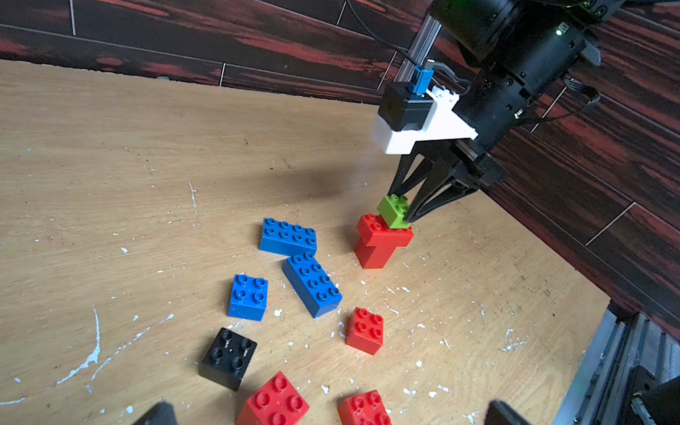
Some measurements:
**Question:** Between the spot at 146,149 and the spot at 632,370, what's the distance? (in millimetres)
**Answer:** 734 millimetres

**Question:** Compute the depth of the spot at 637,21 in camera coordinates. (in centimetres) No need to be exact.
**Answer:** 60 centimetres

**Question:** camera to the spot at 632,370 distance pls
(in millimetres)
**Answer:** 478 millimetres

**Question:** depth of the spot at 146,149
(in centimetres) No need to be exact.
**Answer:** 38 centimetres

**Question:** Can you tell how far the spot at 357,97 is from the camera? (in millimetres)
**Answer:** 878 millimetres

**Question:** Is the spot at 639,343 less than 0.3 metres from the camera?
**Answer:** No

